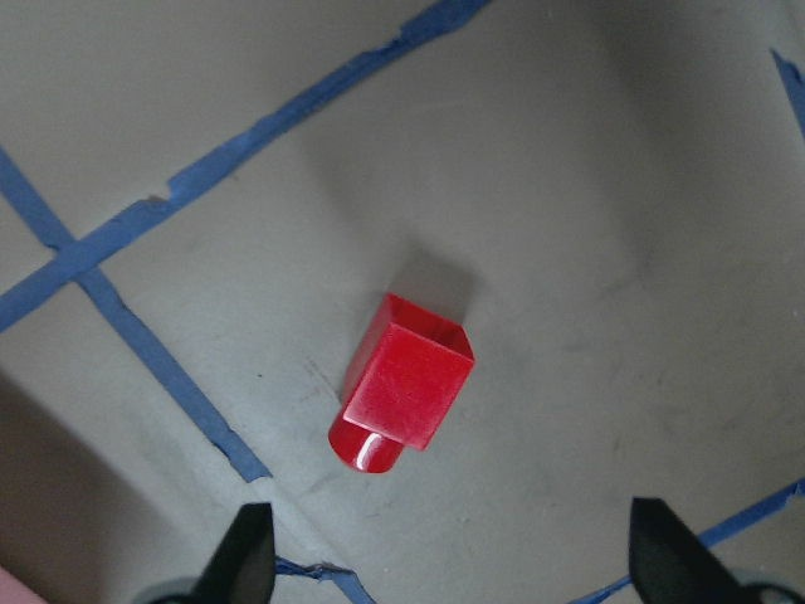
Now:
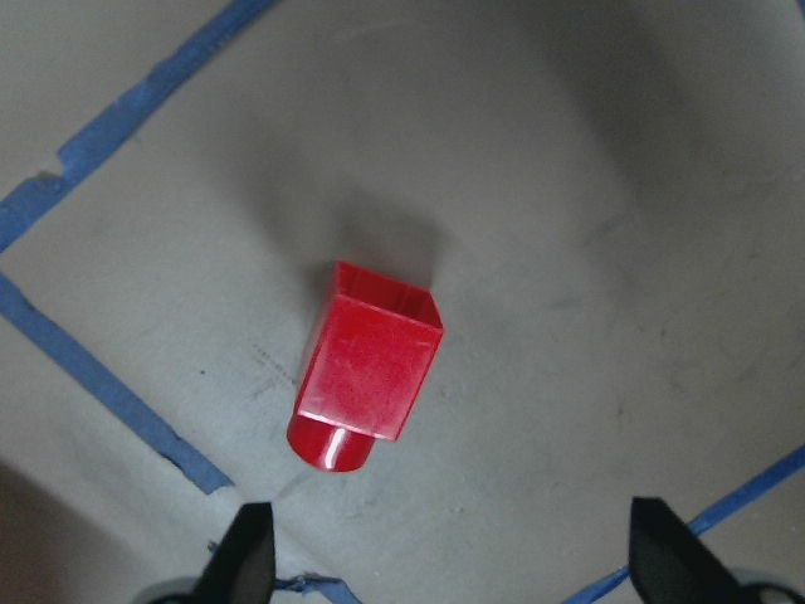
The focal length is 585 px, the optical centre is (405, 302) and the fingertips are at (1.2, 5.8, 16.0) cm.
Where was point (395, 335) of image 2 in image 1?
[434, 360]
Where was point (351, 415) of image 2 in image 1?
[389, 424]
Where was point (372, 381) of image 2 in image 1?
[410, 398]
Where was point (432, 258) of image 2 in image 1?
[467, 298]
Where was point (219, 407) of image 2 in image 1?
[269, 407]
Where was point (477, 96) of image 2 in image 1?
[518, 167]
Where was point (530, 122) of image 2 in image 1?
[560, 192]
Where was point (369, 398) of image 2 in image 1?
[405, 411]
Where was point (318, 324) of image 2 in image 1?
[367, 344]
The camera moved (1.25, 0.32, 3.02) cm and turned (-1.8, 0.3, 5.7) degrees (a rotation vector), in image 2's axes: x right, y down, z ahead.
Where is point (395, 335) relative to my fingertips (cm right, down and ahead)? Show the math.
In image 1: (434, 360)
Lens distortion: small
With the camera's turn undone = (434, 360) rotated by (1.8, -0.3, -5.7) degrees = (436, 339)
Shift in x = 436 - 395 = 41 px
Pixels from centre = 436 - 405 = 31 px
Depth = (focal length × move right - pixels from centre × move ahead) / shift = (585 × 1.25 - 31 × 3.02) / 41 = (731.25 - 93.62) / 41 = 637.63 / 41 = 15.6 cm
Right of the camera = (x - centre x) × depth / focal length = (395 - 405) × 15.6 / 585 = -0.3 cm
Down from the camera = (y - centre y) × depth / focal length = (335 - 302) × 15.6 / 585 = 0.9 cm
From the fingertips = (right, down, depth) - fingertips = (-0.3, 0.9, 15.6) - (1.2, 5.8, 16.0) = (-1.5, -4.9, -0.4) cm
Would closing now pinch that exact spot? no
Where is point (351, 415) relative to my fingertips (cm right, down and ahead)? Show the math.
In image 1: (389, 424)
Lens distortion: small
With the camera's turn undone = (389, 424) rotated by (1.8, -0.3, -5.7) degrees = (397, 406)
Shift in x = 397 - 351 = 46 px
Pixels from centre = 397 - 405 = -8 px
Depth = (focal length × move right - pixels from centre × move ahead) / shift = (585 × 1.25 - (-8) × 3.02) / 46 = (731.25 - (-24.16)) / 46 = 755.41 / 46 = 16.4 cm
Right of the camera = (x - centre x) × depth / focal length = (351 - 405) × 16.4 / 585 = -1.5 cm
Down from the camera = (y - centre y) × depth / focal length = (415 - 302) × 16.4 / 585 = 3.2 cm
From the fingertips = (right, down, depth) - fingertips = (-1.5, 3.2, 16.4) - (1.2, 5.8, 16.0) = (-2.7, -2.6, 0.4) cm
Would closing now pinch that exact spot? no
